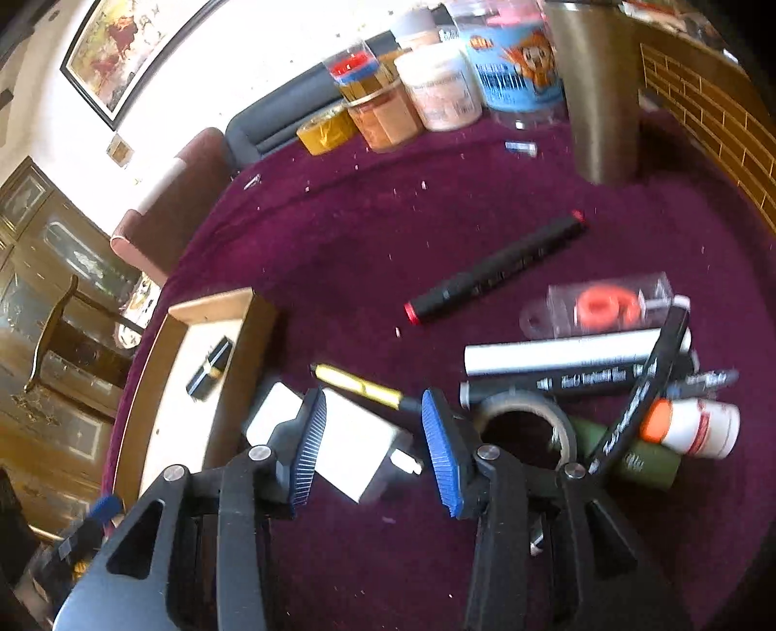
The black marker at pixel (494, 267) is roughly 2.0 cm across.
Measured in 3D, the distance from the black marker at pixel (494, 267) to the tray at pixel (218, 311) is 28.2 cm.
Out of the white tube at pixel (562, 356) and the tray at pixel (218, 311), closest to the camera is the white tube.
